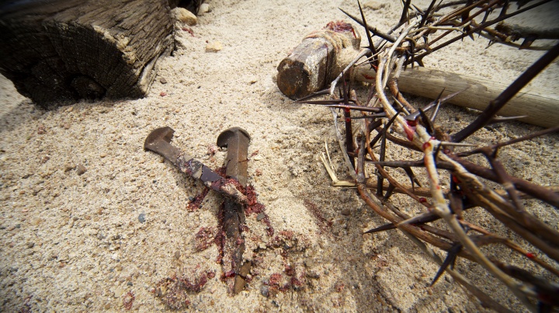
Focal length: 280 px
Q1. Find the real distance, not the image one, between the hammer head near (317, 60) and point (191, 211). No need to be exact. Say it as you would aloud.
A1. Twenty-two centimetres.

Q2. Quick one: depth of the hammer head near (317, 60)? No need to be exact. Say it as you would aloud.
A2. Thirty-two centimetres.

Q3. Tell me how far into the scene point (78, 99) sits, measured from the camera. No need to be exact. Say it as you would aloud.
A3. Thirty-six centimetres.

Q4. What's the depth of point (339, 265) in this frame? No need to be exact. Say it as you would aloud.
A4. Twenty-two centimetres.

